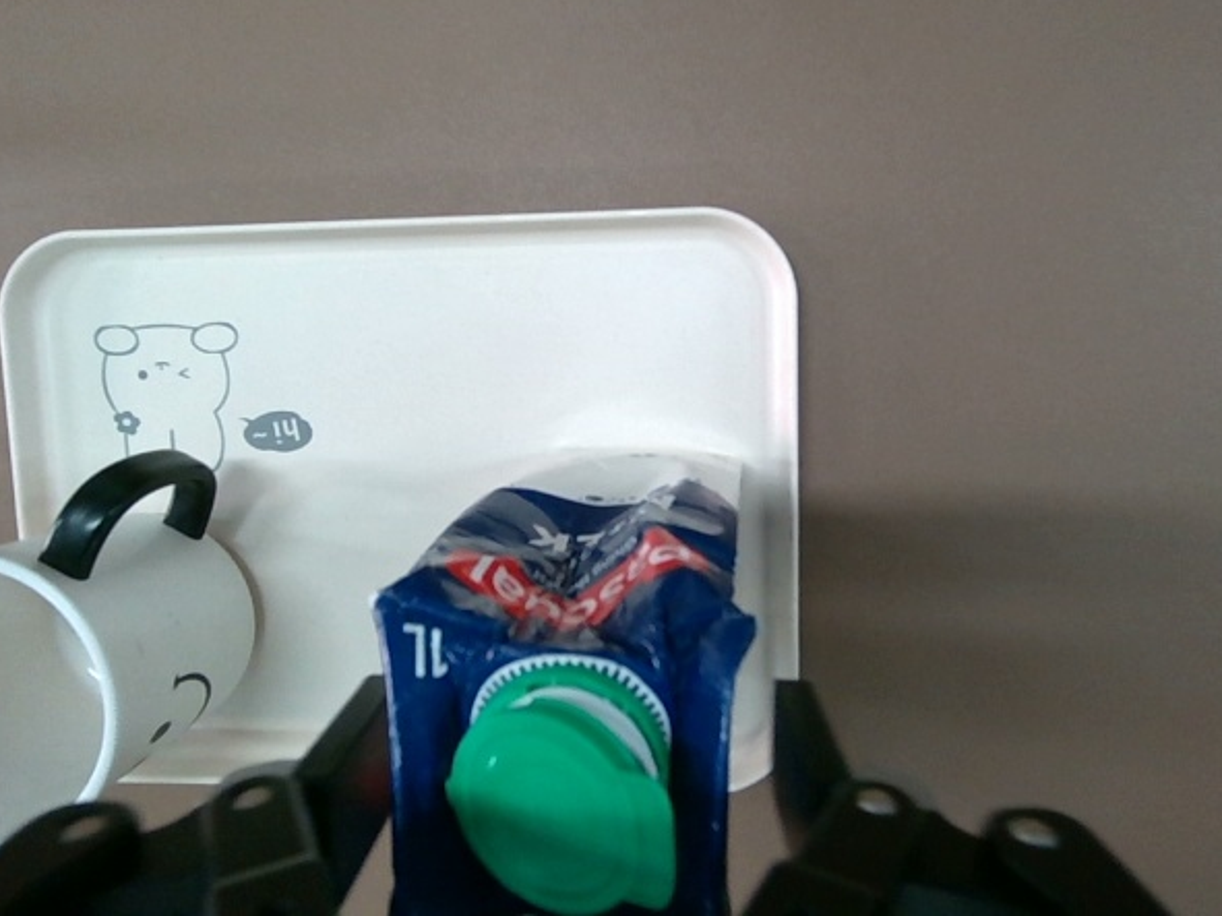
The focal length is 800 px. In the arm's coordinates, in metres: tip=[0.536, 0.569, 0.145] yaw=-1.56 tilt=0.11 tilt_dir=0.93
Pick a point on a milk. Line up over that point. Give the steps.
Milk: pixel (569, 699)
Where the gripper would land: (595, 714)
Gap right in the picture ≈ 0.004 m
Gap up in the picture ≈ 0.021 m
Picture right, in the arm's axes = (cos(yaw), sin(yaw)) = (cos(-1.56), sin(-1.56)) = (0.011, -1.000)
Picture up, in the arm's axes = (-sin(yaw), cos(yaw)) = (1.000, 0.011)
Move = gap right · picture right + gap up · picture up = 0.004 · (0.011, -1.000) + 0.021 · (1.000, 0.011) = (0.021, -0.004) m
Goal = tip + move = (0.536, 0.569) + (0.021, -0.004) = (0.557, 0.565) m
Length of the move = √(0.021² + (-0.004)²) = 0.021 m
Lined up before the move (within 0.02 m)? 0.021 ≥ 0.02, so no
